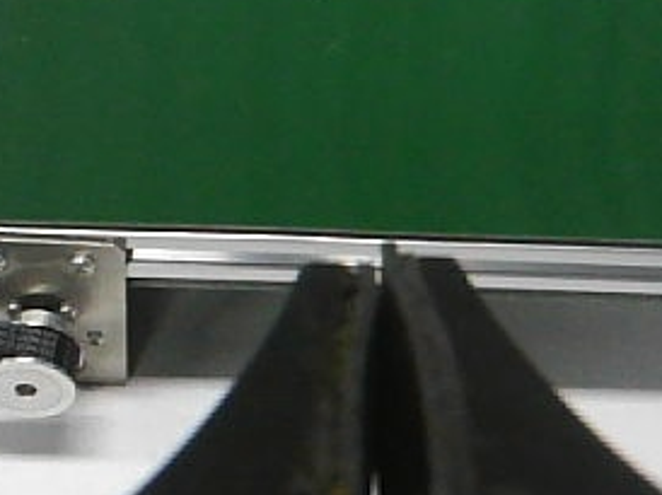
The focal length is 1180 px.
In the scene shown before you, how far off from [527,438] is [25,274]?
286 mm

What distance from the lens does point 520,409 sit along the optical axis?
8.8 centimetres

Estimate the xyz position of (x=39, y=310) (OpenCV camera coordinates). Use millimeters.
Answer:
(-84, 17, 355)

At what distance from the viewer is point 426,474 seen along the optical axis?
0.09 m

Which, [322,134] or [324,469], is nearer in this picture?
[324,469]

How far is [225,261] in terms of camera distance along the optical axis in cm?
35.1

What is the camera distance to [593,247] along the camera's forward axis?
0.35m

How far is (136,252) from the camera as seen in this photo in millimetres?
348

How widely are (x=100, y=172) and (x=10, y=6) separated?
86 mm

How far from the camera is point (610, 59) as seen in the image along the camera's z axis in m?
0.40

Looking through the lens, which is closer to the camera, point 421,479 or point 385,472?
point 421,479

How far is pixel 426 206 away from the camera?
0.35 meters

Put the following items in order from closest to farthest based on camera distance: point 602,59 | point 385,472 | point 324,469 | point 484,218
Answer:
point 324,469 → point 385,472 → point 484,218 → point 602,59

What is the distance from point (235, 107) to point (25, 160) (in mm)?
66

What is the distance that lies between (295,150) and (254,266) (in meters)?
0.04

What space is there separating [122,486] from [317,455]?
11.73 inches

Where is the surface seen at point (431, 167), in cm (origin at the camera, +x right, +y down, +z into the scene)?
(3.1, -2.4, 36.5)

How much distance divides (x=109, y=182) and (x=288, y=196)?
0.05 meters

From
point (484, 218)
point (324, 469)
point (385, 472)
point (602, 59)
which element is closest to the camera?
point (324, 469)

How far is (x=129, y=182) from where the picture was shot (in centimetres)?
35.4

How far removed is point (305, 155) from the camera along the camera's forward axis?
1.198 ft

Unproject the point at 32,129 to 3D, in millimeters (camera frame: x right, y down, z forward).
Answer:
(-91, -36, 365)

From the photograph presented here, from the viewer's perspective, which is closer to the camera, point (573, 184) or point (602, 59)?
point (573, 184)
